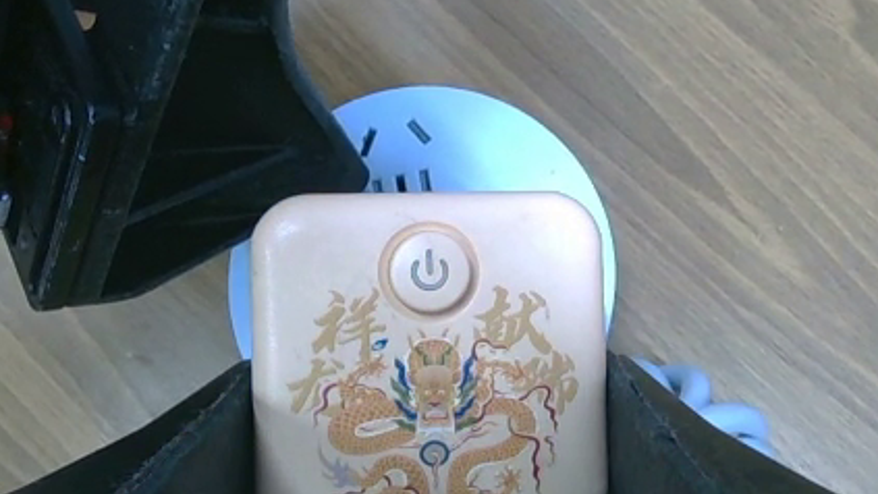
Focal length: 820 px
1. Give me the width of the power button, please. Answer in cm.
1.3 centimeters.
